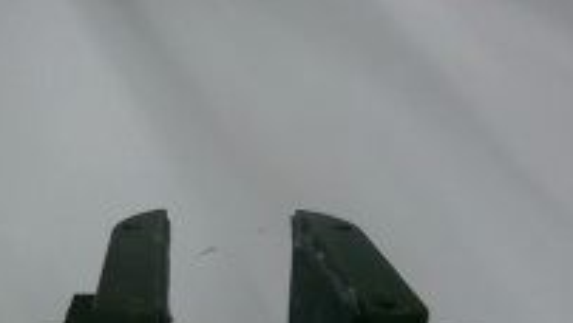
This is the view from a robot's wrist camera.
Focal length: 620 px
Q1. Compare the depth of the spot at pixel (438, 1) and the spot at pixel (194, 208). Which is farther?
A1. the spot at pixel (438, 1)

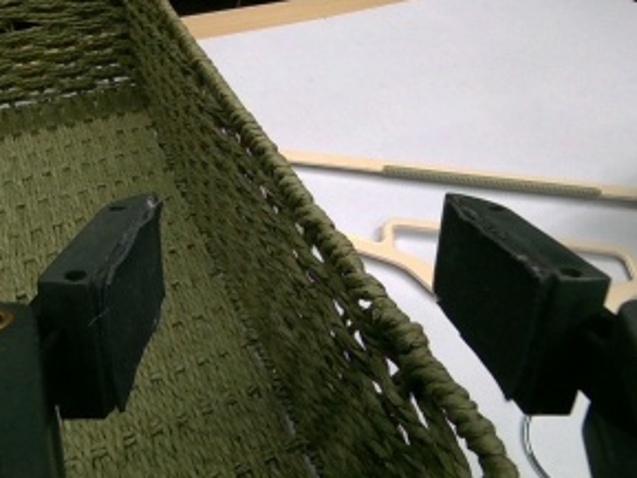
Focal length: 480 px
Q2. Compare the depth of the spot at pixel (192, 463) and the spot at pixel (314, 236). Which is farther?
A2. the spot at pixel (192, 463)

